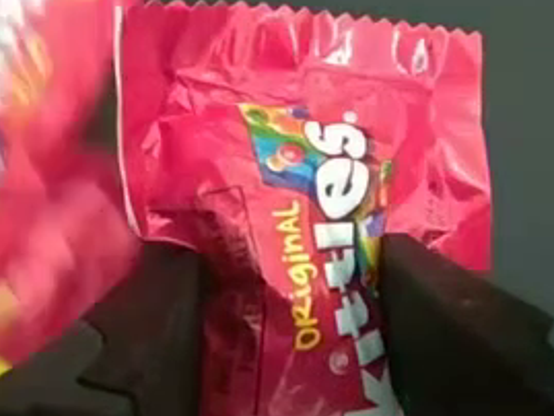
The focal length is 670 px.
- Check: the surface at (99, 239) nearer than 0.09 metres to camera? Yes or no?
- no
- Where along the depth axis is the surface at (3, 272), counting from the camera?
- 0.132 metres
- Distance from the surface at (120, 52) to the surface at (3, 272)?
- 0.057 metres
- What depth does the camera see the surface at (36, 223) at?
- 0.135 metres
